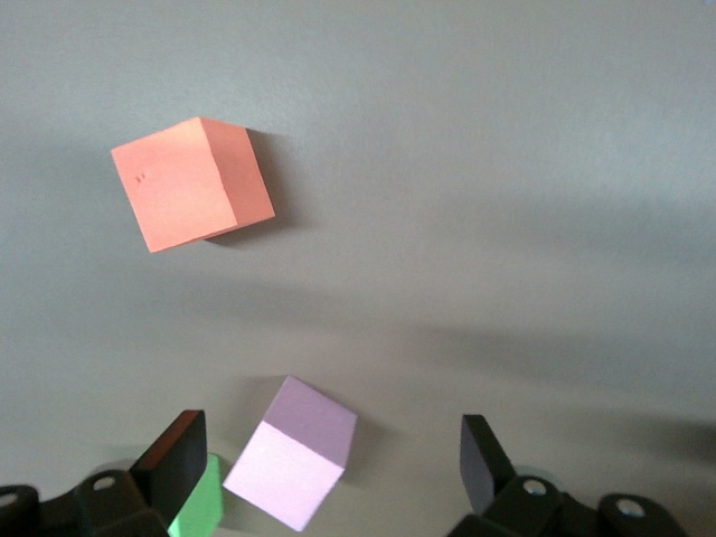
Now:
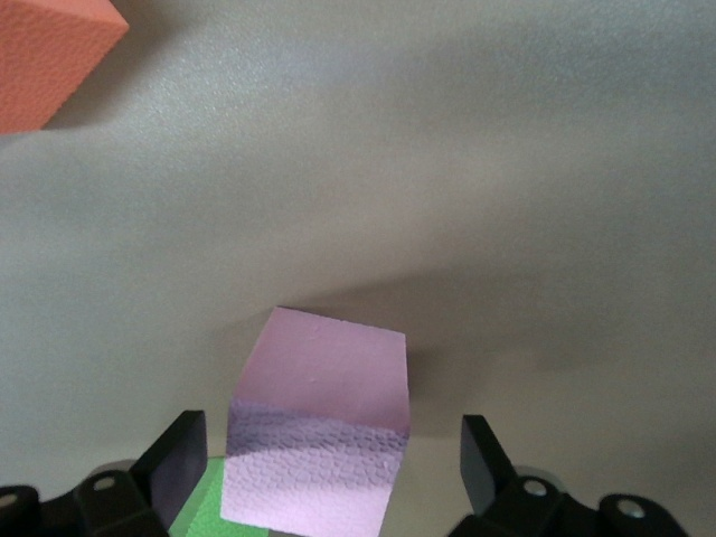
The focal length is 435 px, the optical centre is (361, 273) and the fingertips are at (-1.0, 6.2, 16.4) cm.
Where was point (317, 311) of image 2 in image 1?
[312, 385]
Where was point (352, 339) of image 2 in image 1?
[328, 409]
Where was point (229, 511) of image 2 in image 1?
[235, 482]
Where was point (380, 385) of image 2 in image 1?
[336, 440]
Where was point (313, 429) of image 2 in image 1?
[296, 452]
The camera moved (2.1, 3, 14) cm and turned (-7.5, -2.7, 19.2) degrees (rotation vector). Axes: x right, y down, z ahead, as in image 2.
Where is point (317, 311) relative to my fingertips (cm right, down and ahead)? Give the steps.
In image 1: (312, 385)
Lens distortion: small
Corrected for the turn = (312, 385) rotated by (7.5, 2.7, -19.2) degrees = (362, 333)
Parallax in x = 362 - 317 = 45 px
Pixels from centre = 362 - 361 = 1 px
Depth = (focal length * move right - pixels from centre * move ahead) / parallax = (435 * 2.1 - 1 * 14) / 45 = (913.5 - 14) / 45 = 899.5 / 45 = 20.0 cm
Right of the camera = (x - centre x) * depth / focal length = (317 - 361) * 20.0 / 435 = -2.0 cm
Down from the camera = (y - centre y) * depth / focal length = (311 - 273) * 20.0 / 435 = 1.7 cm
Offset = (right, down, depth) - fingertips = (-2.0, 1.7, 20.0) - (-1.0, 6.2, 16.4) = (-1.0, -4.5, 3.6) cm
If I closed now, would that point be between the fingertips? no
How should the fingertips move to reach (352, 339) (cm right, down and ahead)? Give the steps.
In image 1: (328, 409)
Lens distortion: small
Corrected for the turn = (328, 409) rotated by (7.5, 2.7, -19.2) degrees = (385, 349)
Parallax in x = 385 - 352 = 33 px
Pixels from centre = 385 - 361 = 24 px
Depth = (focal length * move right - pixels from centre * move ahead) / parallax = (435 * 2.1 - 24 * 14) / 33 = (913.5 - 336) / 33 = 577.5 / 33 = 17.5 cm
Right of the camera = (x - centre x) * depth / focal length = (352 - 361) * 17.5 / 435 = -0.4 cm
Down from the camera = (y - centre y) * depth / focal length = (339 - 273) * 17.5 / 435 = 2.7 cm
Offset = (right, down, depth) - fingertips = (-0.4, 2.7, 17.5) - (-1.0, 6.2, 16.4) = (0.6, -3.5, 1.1) cm
If I closed now, would that point be between the fingertips? no
